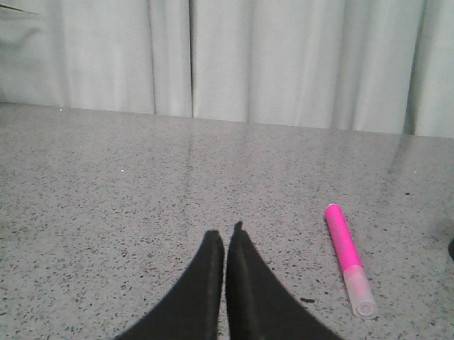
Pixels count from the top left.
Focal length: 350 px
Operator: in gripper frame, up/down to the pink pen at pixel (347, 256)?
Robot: down: 3.6 in
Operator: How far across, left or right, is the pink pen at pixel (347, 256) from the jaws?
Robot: right: 3.6 in
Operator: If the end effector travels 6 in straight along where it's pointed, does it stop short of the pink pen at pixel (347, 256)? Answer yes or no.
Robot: no
